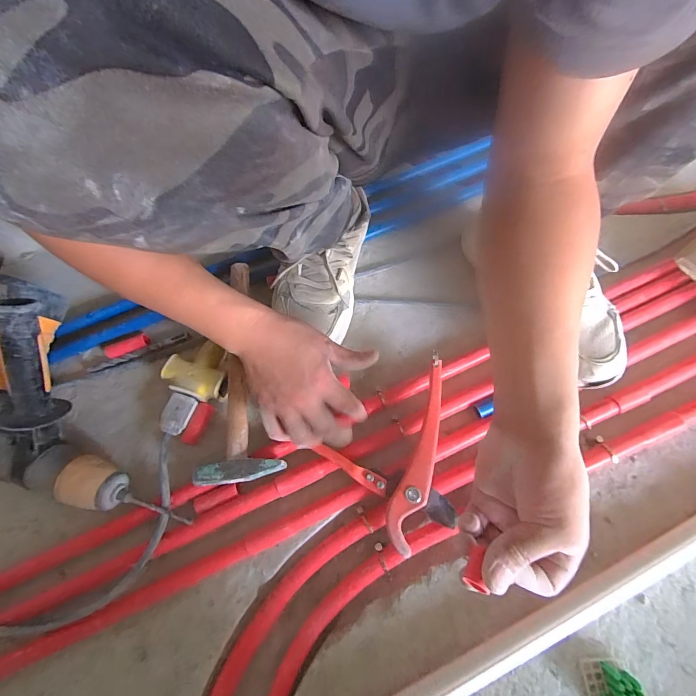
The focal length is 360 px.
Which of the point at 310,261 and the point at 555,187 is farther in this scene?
the point at 310,261

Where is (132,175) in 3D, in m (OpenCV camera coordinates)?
(-0.085, -0.068, 0.143)

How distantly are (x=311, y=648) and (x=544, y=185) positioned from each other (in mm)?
487

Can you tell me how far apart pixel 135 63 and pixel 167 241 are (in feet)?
0.305

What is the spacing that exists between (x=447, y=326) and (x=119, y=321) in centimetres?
47.9

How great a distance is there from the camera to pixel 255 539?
1.291 feet

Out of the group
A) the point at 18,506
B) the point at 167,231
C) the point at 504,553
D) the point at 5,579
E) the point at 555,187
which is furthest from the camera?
the point at 18,506

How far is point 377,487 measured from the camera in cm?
39.7

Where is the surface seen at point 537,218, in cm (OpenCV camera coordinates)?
(15.2, -10.4, 29.1)

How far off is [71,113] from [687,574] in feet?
1.943

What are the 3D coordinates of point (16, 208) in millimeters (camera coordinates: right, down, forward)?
(-128, -54, 139)

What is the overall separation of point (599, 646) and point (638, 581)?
7.4cm

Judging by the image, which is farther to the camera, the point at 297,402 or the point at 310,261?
the point at 310,261

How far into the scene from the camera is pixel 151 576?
385 mm

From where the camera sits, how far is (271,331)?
360mm

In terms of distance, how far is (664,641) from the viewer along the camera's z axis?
1.143 ft

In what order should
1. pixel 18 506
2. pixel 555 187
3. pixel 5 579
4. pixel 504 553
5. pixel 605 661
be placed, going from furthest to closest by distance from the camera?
pixel 18 506, pixel 5 579, pixel 605 661, pixel 555 187, pixel 504 553

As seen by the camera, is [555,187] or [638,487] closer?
[555,187]

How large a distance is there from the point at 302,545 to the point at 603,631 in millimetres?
312

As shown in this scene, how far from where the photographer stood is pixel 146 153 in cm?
14.2

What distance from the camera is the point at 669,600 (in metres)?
0.361

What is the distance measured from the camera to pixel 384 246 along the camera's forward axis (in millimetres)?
584

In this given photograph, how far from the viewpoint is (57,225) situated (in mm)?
153
